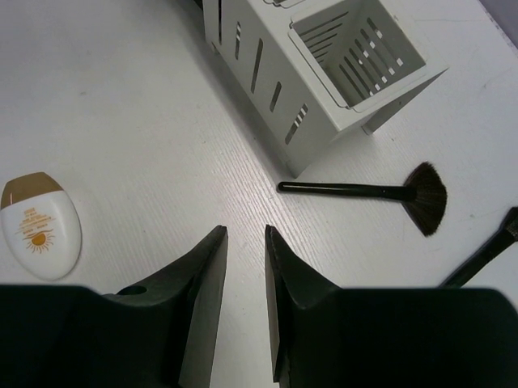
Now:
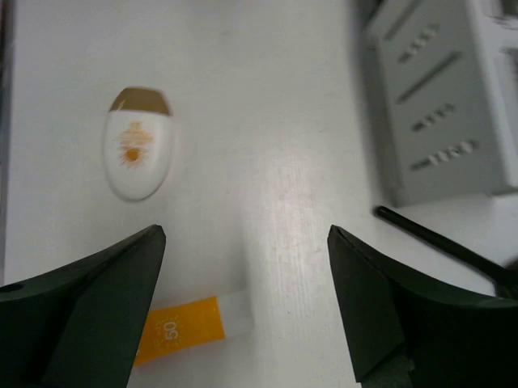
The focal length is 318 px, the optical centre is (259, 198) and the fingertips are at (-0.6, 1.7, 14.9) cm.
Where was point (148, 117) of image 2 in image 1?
[39, 200]
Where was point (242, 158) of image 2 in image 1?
[144, 196]
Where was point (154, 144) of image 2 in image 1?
[57, 220]
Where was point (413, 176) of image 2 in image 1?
[290, 147]
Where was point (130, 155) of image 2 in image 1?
[38, 239]
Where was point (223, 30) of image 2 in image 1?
[80, 92]
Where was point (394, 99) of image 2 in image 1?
[249, 90]
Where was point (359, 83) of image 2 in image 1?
[219, 87]
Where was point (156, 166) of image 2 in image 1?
[68, 238]
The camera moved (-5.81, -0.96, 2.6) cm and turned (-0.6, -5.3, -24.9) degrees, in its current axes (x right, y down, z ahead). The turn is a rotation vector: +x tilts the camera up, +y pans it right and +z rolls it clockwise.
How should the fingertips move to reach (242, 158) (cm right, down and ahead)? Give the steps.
Same point in image 1: (144, 196)
Lens distortion: small
With the camera's turn undone = (144, 196) rotated by (0.6, 5.3, 24.9) degrees = (187, 152)
Shift in x = 187 - 242 = -55 px
Pixels from centre = 187 - 259 = -72 px
Depth = (focal length × move right - pixels from centre × move ahead) / shift = (318 × (-5.81) - (-72) × 2.6) / (-55) = (-1847.58 - (-187.2)) / (-55) = -1660.38 / (-55) = 30.2 cm
Right of the camera = (x - centre x) × depth / focal length = (242 - 259) × 30.2 / 318 = -1.6 cm
Down from the camera = (y - centre y) × depth / focal length = (158 - 198) × 30.2 / 318 = -3.8 cm
Offset = (right, down, depth) - fingertips = (-1.6, -3.8, 30.2) - (-0.6, 1.7, 14.9) = (-1.0, -5.5, 15.3) cm
If I closed now, would that point be between the fingertips? no
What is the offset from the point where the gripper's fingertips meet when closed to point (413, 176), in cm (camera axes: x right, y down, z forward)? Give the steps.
Same point in image 1: (290, 147)
Lens distortion: small
With the camera's turn undone = (290, 147) rotated by (0.6, 5.3, 24.9) degrees = (339, 167)
Shift in x = 339 - 413 = -74 px
Pixels from centre = 339 - 259 = 80 px
Depth = (focal length × move right - pixels from centre × move ahead) / shift = (318 × (-5.81) - 80 × 2.6) / (-74) = (-1847.58 - 208) / (-74) = -2055.58 / (-74) = 27.8 cm
Right of the camera ≈ 13.6 cm
Down from the camera ≈ -2.0 cm
Offset = (right, down, depth) - fingertips = (13.6, -2.0, 27.8) - (-0.6, 1.7, 14.9) = (14.2, -3.7, 12.9) cm
If I closed now, would that point be between the fingertips? no
